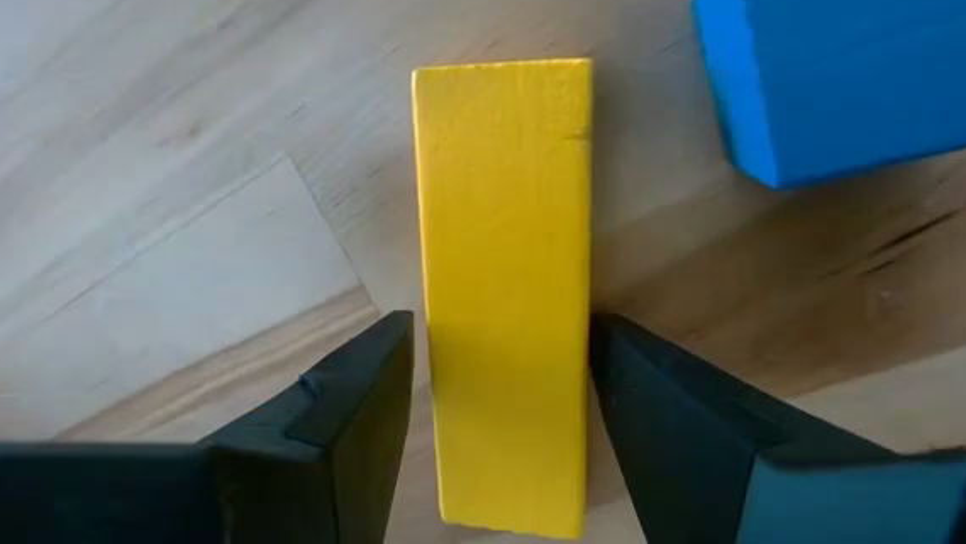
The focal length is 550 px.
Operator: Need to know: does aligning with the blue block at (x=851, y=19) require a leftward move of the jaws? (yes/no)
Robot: No.
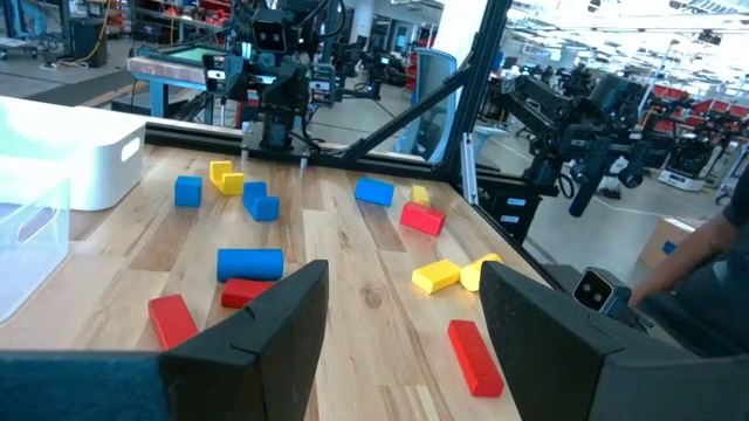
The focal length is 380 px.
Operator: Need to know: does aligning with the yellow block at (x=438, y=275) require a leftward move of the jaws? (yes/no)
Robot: No.
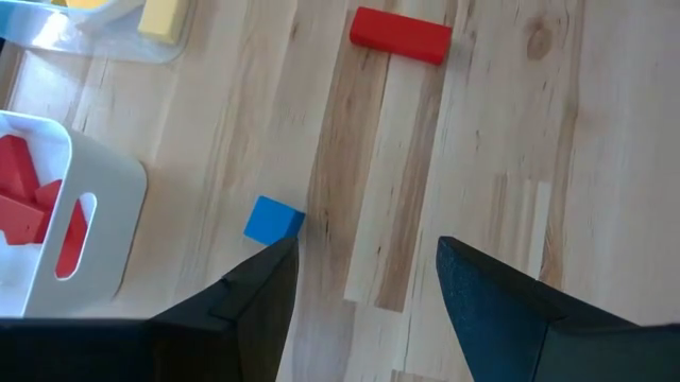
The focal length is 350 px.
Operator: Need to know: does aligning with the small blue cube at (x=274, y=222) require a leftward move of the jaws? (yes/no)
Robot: Yes.
